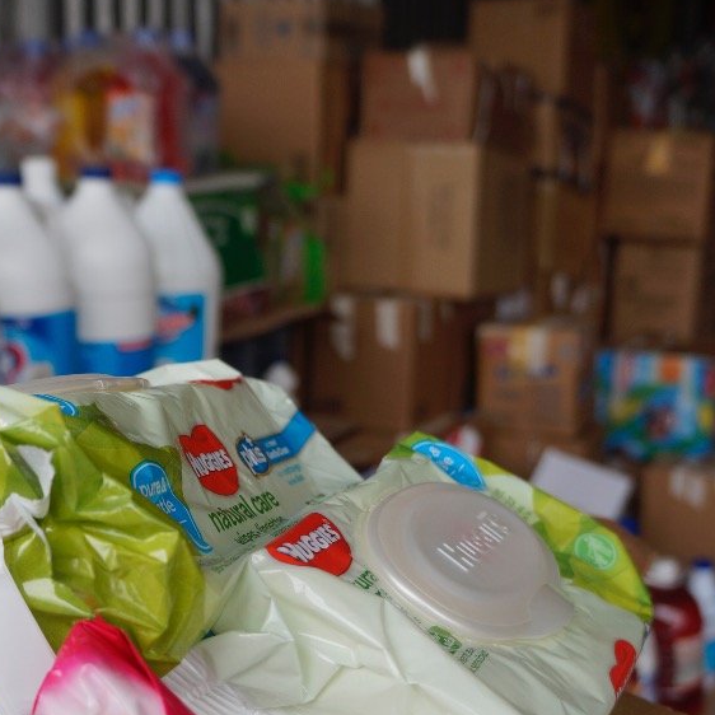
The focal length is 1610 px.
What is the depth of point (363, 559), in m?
0.661
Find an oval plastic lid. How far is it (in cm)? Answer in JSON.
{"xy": [466, 562], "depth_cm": 66.8}
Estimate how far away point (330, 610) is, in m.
0.629
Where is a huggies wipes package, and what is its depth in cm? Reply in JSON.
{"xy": [426, 667], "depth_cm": 61.5}
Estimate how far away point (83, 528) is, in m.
0.601
